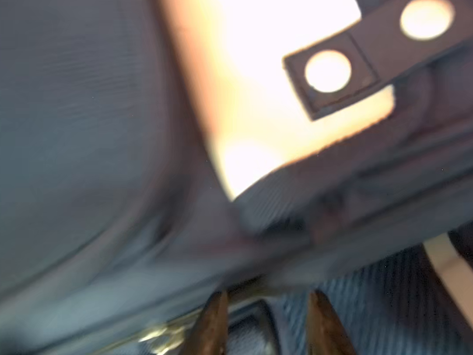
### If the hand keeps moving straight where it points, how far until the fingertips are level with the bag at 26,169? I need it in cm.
0.8 centimetres more.

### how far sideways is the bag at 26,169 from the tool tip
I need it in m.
About 0.064 metres to the left, I think.

